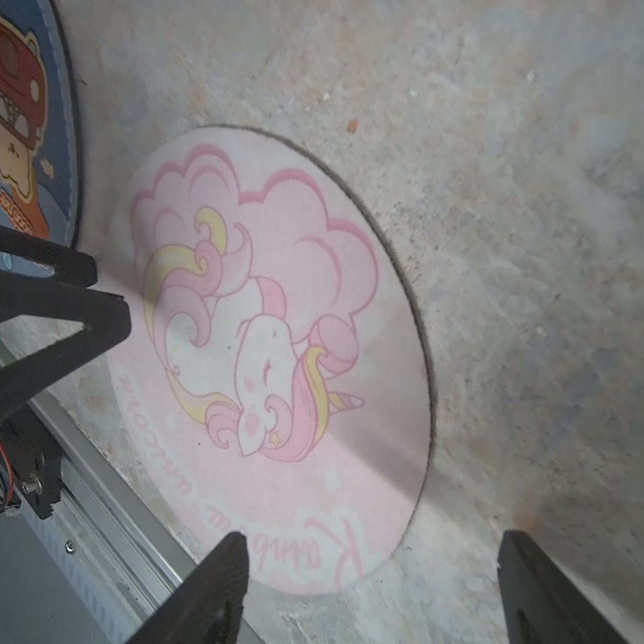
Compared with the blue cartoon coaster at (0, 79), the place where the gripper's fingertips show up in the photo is lower.
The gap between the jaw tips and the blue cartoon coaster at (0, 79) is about 29.3 cm.
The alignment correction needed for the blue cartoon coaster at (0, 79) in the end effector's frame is 20.7 cm to the left and 11.7 cm up.
